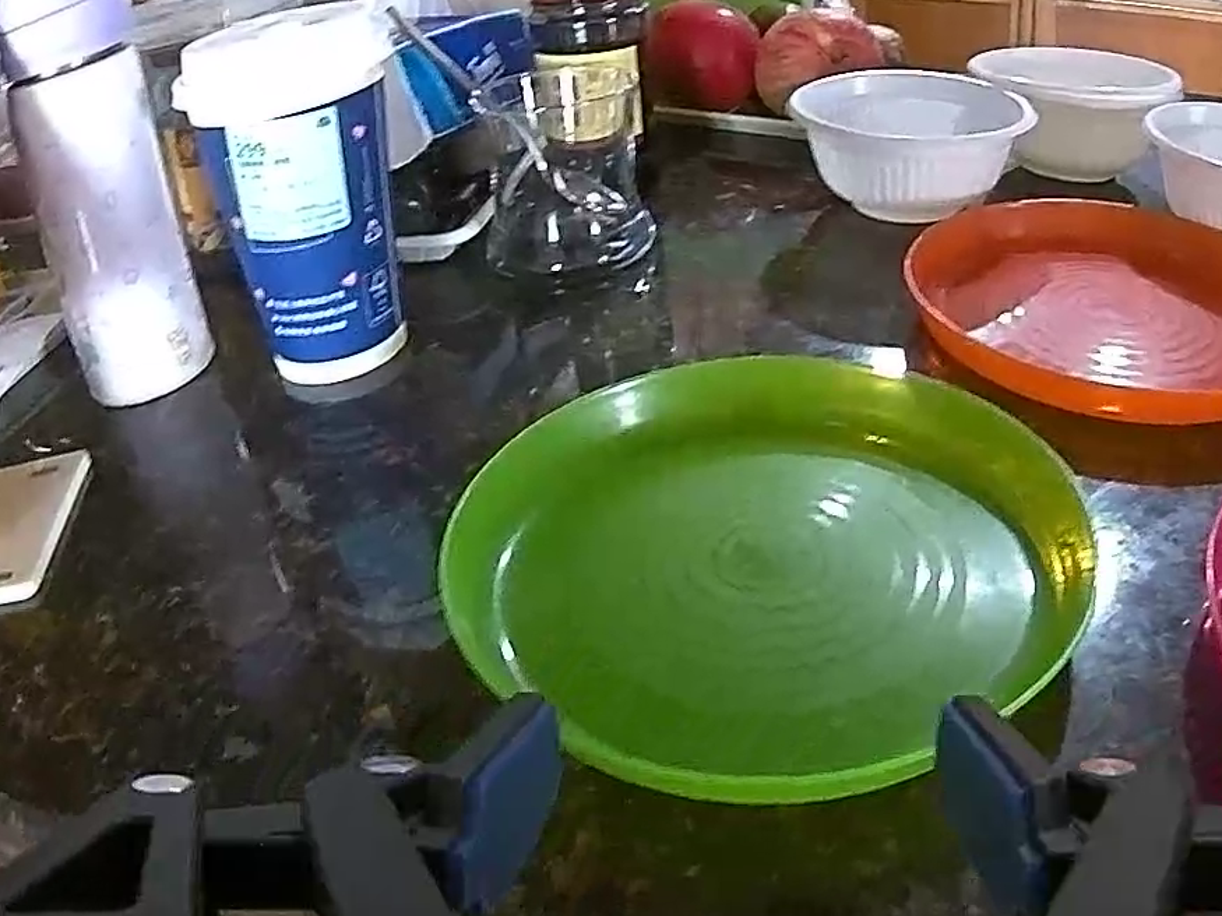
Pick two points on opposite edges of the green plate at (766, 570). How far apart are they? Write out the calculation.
Physical size ≈ 18.7 cm
Edges: (440, 563), (1095, 597)
Size in pixels = √((1095 − 440)² + (597 − 563)²) = 656 px
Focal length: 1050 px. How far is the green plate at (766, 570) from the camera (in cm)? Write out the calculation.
Depth = focal length × physical size ÷ size in pixels = 1050 × 18.7 ÷ 656 = 29.9 cm
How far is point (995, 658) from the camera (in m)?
0.28
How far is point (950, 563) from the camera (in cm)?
31.5
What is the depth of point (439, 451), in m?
0.38
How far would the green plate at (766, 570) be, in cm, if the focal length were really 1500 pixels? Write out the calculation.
Depth = focal length × physical size ÷ size in pixels = 1500 × 18.7 ÷ 656 = 42.8 cm
